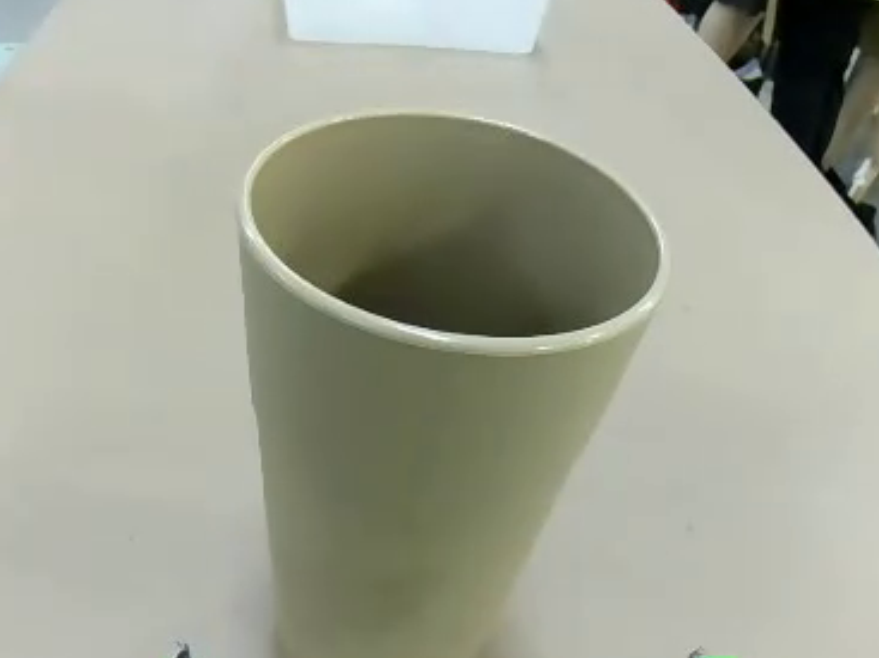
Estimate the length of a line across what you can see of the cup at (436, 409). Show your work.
Physical size ≈ 7.5 cm
Edge pixels: (257, 422), (612, 397)
Apparent size = √((612 − 257)² + (422 − 397)²) = 356 px
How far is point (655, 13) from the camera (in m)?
0.80
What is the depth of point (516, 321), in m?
0.22
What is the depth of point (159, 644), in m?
0.26
